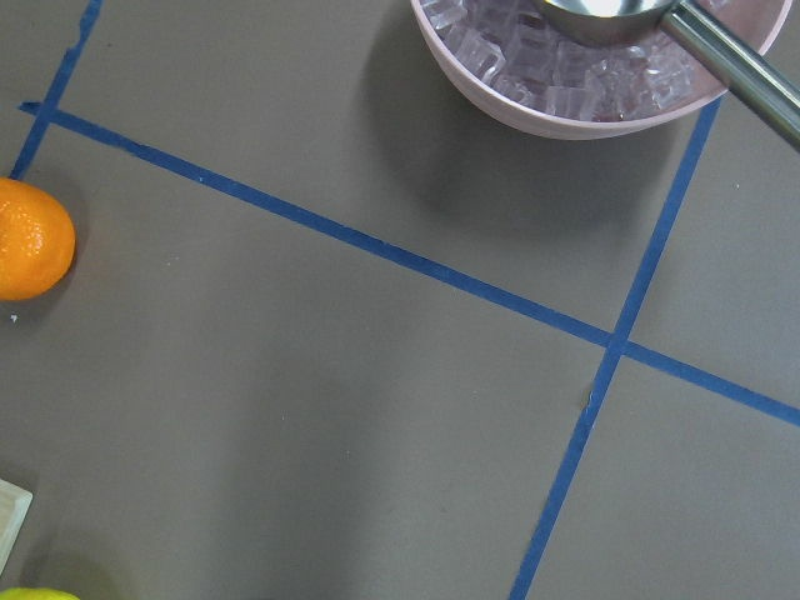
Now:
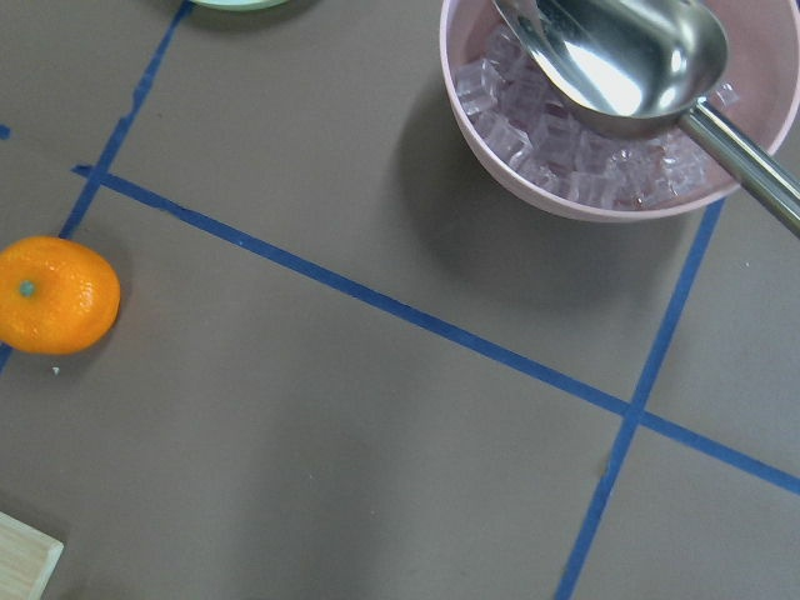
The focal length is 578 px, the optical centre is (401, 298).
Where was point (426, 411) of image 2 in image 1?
[402, 349]
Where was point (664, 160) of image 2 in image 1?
[648, 72]
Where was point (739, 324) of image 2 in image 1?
[728, 249]
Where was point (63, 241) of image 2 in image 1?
[9, 181]
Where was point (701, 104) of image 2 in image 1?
[685, 1]
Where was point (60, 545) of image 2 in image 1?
[29, 495]
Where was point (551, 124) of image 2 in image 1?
[526, 35]
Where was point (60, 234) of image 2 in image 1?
[10, 175]
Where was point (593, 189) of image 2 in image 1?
[570, 103]
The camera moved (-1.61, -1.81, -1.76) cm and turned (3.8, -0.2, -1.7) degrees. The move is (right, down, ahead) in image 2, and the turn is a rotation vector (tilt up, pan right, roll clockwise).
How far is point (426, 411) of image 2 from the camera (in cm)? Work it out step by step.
In image 1: (402, 349)
Lens distortion: small
Corrected for the turn = (402, 349) rotated by (-3.8, 0.2, 1.7) degrees = (402, 388)
Disparity in x = 402 - 426 = -24 px
Pixels from centre = 402 - 401 = 1 px
Depth = (focal length * move right - pixels from centre * move ahead) / disparity = (578 * (-1.61) - 1 * (-1.76)) / (-24) = (-930.58 - (-1.76)) / (-24) = -928.82 / (-24) = 38.7 cm
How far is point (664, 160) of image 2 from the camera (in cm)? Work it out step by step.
In image 1: (648, 72)
Lens distortion: small
Corrected for the turn = (648, 72) rotated by (-3.8, 0.2, 1.7) degrees = (651, 122)
Disparity in y = 122 - 160 = -38 px
Pixels from centre = 122 - 298 = -176 px
Depth = (focal length * move down - pixels from centre * move ahead) / disparity = (578 * (-1.81) - (-176) * (-1.76)) / (-38) = (-1046.18 - 309.76) / (-38) = -1355.94 / (-38) = 35.7 cm
